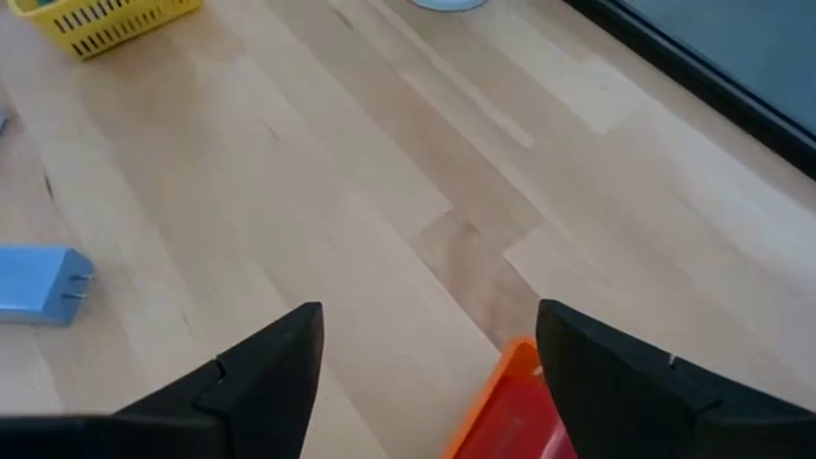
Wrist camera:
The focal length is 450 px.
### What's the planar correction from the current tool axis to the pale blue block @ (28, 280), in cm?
Move 23.5 centimeters left and 6.0 centimeters down.

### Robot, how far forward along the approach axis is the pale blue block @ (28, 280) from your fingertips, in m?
About 0.153 meters along the axis.

